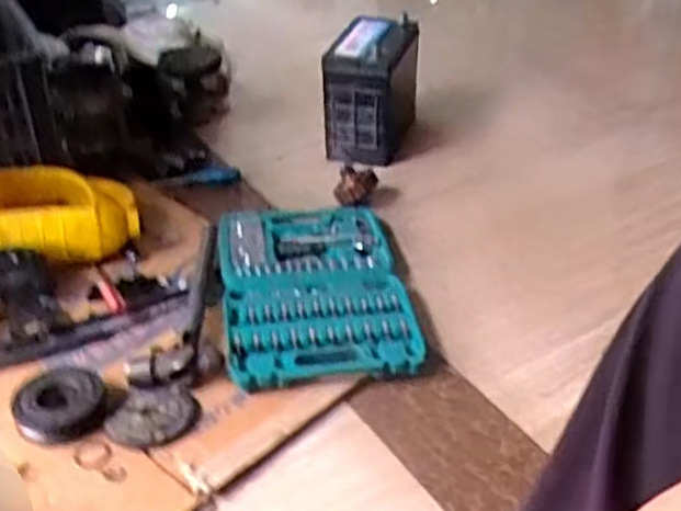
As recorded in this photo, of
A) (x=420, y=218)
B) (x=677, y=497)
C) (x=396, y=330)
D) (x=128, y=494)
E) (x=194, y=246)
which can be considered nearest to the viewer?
(x=677, y=497)

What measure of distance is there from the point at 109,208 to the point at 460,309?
1.741ft

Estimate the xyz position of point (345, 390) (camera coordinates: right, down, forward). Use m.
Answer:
(0.007, 0.173, 1.048)

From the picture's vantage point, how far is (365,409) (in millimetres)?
1030

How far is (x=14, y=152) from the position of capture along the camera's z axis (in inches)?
51.09

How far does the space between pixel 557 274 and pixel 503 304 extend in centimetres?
14.8

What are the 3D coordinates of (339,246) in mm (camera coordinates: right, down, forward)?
(-1, -14, 1248)

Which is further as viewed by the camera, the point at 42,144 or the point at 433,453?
the point at 42,144

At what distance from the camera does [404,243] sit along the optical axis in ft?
4.34

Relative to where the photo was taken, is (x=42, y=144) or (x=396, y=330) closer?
(x=396, y=330)

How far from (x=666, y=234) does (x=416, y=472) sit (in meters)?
0.74

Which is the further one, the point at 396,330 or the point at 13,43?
the point at 13,43

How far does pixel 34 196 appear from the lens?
130.0 centimetres

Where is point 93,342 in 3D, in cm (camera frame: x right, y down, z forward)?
(-32.6, 11.5, 109.8)

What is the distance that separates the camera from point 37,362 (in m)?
1.07

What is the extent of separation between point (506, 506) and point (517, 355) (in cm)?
25.9

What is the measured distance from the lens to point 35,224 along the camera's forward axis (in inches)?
44.83

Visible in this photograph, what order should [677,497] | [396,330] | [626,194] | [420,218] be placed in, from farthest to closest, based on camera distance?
[626,194] → [420,218] → [396,330] → [677,497]

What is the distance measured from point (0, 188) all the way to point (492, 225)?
31.17 inches

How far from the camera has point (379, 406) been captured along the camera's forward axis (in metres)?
1.03

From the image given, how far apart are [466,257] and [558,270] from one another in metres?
0.15

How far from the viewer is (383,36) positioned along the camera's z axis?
4.611 ft

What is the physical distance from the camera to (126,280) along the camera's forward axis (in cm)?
119.8
